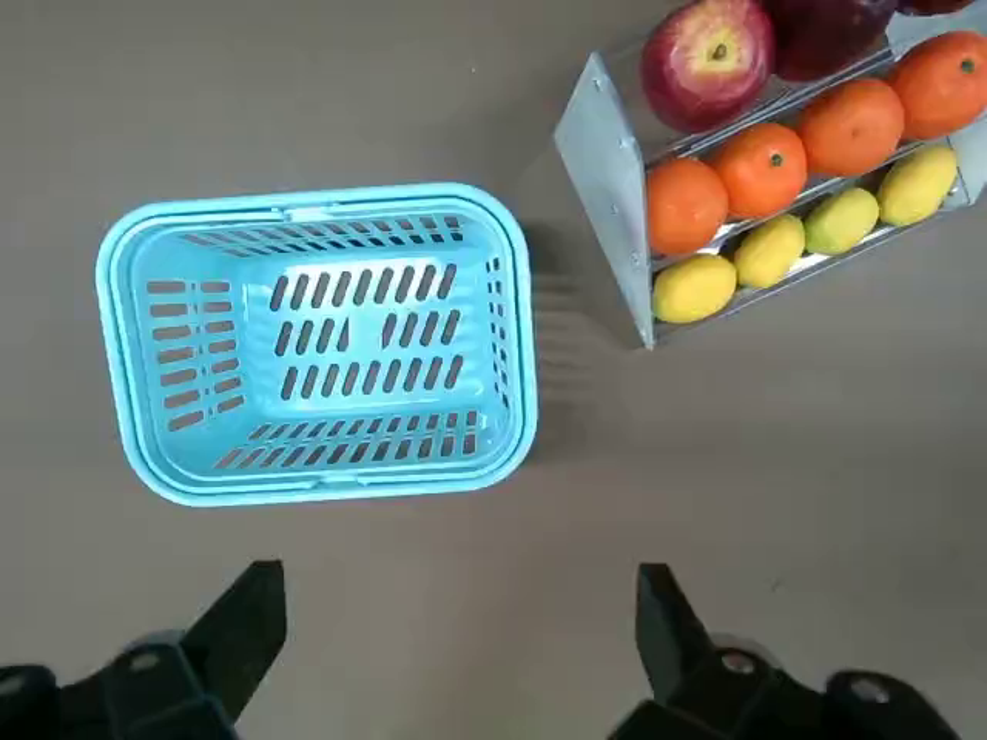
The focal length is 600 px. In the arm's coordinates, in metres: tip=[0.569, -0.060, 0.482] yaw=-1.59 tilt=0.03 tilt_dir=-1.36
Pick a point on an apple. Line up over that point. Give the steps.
Apple: pixel (707, 57)
Going straight down, the gripper lands at: (484, 372)
Offset right in the image ≈ 0.136 m
Offset up in the image ≈ 0.214 m
Image right, in the arm's axes = (cos(yaw), sin(yaw)) = (cos(-1.59), sin(-1.59)) = (-0.019, -1.000)
Image up, in the arm's axes = (-sin(yaw), cos(yaw)) = (1.000, -0.019)
Move = offset right * image right + offset up * image up = 0.136 * (-0.019, -1.000) + 0.214 * (1.000, -0.019) = (0.211, -0.140) m
Target = tip + move = (0.569, -0.060) + (0.211, -0.140) = (0.780, -0.200) m
Length of the move = sqrt(0.211^2 + (-0.140)^2) = 0.253 m
Already lined up (within 0.02 m)? 0.253 >= 0.02, so no
